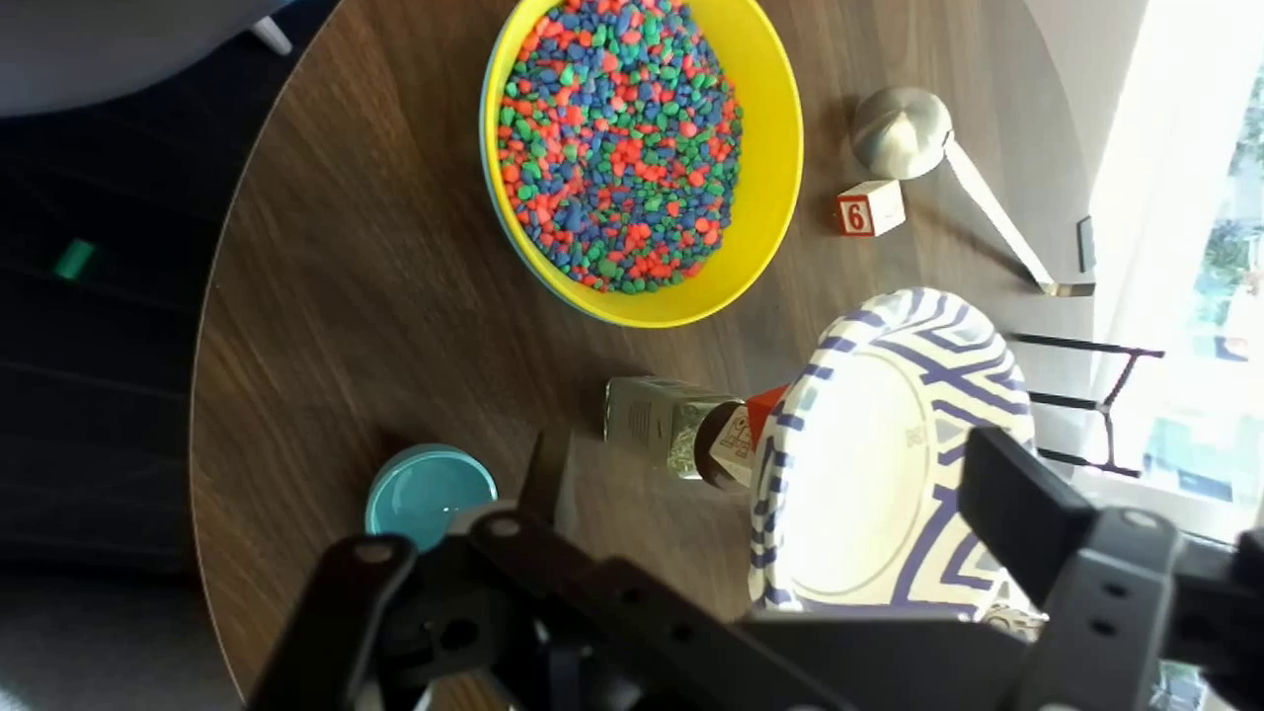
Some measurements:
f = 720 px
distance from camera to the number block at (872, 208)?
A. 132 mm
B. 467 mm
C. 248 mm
B. 467 mm
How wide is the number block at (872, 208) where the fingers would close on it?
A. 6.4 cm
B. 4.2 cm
B. 4.2 cm
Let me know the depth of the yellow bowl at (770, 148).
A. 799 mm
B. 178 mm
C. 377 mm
C. 377 mm
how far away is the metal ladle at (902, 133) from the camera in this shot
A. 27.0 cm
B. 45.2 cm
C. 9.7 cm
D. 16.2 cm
B. 45.2 cm
